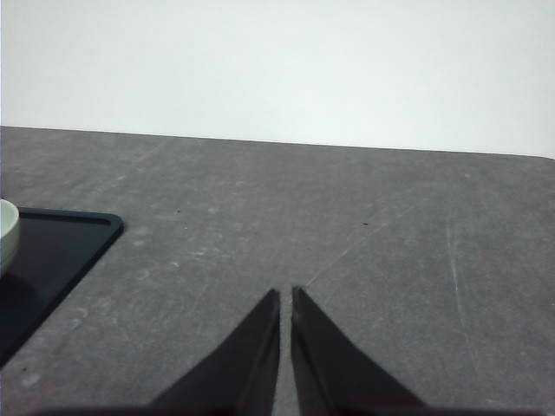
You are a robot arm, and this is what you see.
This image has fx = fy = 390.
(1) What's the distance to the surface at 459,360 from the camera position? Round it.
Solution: approximately 29cm
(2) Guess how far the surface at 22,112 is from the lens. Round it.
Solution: approximately 75cm
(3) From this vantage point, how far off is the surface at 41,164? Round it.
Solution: approximately 59cm
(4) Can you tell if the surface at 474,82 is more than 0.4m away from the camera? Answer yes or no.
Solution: yes
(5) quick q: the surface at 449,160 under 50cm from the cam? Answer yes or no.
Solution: no
